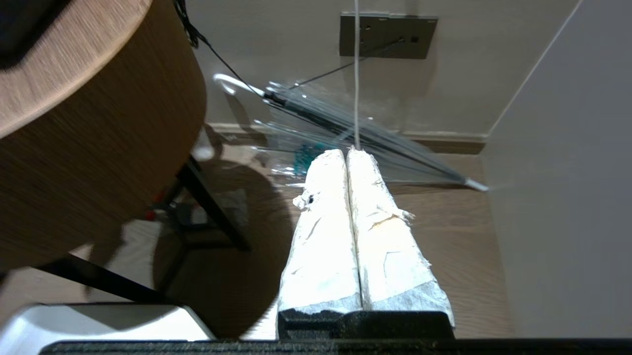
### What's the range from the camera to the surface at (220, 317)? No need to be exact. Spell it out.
Seventy-two centimetres

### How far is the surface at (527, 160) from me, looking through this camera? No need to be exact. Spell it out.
Sixty-six centimetres

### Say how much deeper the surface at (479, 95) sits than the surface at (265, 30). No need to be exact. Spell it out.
Eleven centimetres

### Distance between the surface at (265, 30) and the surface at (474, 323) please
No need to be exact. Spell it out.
Seventy-six centimetres

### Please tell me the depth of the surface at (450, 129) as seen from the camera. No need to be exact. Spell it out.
Eighty-four centimetres

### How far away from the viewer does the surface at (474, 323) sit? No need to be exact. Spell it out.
Seventy centimetres

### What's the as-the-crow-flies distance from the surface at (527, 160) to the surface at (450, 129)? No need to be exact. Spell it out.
Twenty-two centimetres

